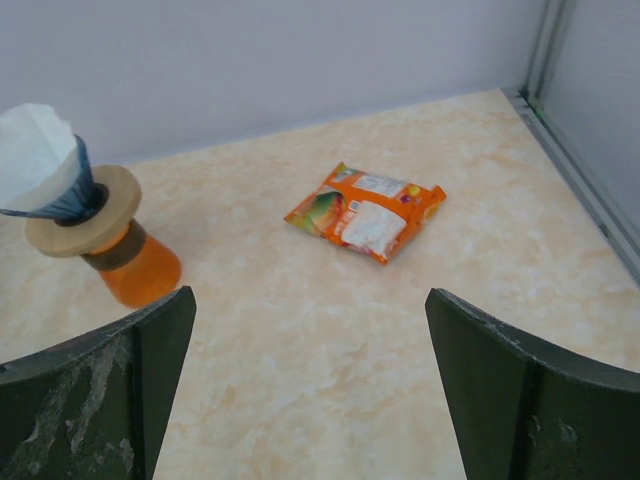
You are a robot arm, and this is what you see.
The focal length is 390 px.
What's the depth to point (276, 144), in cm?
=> 63.8 cm
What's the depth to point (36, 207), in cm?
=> 32.6 cm
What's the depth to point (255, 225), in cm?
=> 53.8 cm
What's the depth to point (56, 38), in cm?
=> 52.5 cm
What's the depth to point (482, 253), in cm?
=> 44.8 cm
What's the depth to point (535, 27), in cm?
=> 56.5 cm
